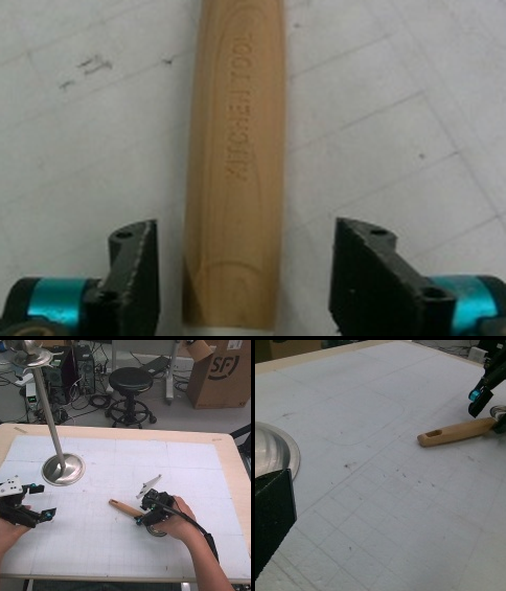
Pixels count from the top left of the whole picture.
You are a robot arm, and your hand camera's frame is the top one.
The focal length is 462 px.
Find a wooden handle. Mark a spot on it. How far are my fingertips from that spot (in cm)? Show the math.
Where the fingertips would meet: pixel (235, 264), depth ≈ 11.2 cm
Wooden handle: pixel (238, 144), depth ≈ 10.4 cm
Forward = object depth - fingertip depth = 10.4 - 11.2 = -0.8 cm
Right of the fingertips ≈ 0.0 cm
Down from the fingertips ≈ -2.8 cm
Total distance = √(forward² + right² + down²) = √((-0.8)² + 0.0² + (-2.8)²) = 2.9 cm
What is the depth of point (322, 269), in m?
0.12
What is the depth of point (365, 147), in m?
0.12
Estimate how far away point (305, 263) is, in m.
0.12
